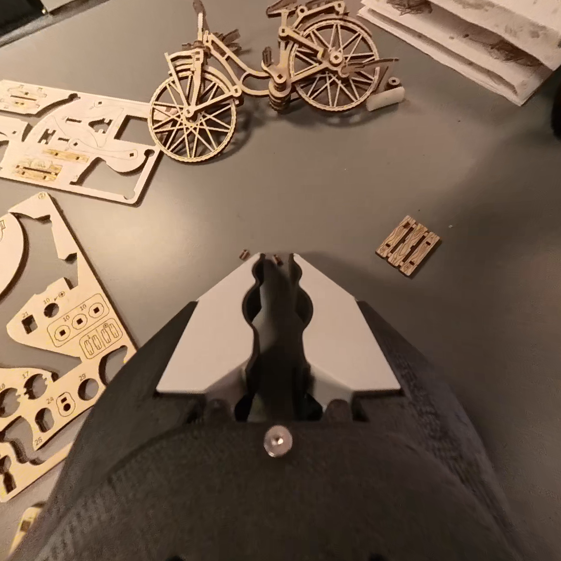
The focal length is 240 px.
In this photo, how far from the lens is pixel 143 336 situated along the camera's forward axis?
0.144 meters

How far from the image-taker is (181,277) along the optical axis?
0.154m

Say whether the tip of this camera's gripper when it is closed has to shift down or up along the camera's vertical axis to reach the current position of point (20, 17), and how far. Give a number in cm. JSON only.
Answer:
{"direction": "up", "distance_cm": 27.9}

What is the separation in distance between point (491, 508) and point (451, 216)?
6.40 inches

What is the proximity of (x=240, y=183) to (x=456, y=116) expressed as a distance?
0.573ft

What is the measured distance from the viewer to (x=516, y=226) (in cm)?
15.5

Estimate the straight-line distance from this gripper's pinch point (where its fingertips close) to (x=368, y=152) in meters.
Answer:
0.107

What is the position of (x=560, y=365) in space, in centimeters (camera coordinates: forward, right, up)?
(13.1, 15.6, -4.8)

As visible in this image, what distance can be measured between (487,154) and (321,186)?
12.4 centimetres

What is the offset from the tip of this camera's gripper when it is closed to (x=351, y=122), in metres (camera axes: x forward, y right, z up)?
(0.032, 0.055, 0.108)

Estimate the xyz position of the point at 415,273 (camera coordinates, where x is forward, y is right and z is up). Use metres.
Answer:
(0.149, 0.086, 0.005)

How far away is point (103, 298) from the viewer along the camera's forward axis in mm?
148

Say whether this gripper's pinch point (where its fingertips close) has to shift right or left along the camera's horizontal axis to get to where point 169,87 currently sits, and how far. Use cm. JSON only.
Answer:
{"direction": "left", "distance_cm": 8.3}

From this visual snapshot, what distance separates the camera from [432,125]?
181mm

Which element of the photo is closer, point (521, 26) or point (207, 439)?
point (207, 439)

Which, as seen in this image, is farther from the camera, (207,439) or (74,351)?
(74,351)

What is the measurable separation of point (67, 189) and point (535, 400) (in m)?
0.324

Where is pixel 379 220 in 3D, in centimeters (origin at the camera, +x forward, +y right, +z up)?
(16.0, 6.8, 4.1)

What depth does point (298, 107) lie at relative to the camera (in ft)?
0.622

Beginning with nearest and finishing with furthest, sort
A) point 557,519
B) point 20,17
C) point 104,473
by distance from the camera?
point 104,473 < point 557,519 < point 20,17

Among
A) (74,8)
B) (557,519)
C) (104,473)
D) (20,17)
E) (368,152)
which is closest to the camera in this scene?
(104,473)

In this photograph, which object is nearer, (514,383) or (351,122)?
(514,383)

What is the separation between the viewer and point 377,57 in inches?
6.81

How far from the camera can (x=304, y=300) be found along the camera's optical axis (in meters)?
0.101

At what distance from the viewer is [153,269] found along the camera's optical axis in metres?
0.155

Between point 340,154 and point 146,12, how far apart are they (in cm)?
24.6

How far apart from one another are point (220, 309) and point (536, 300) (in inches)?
7.26
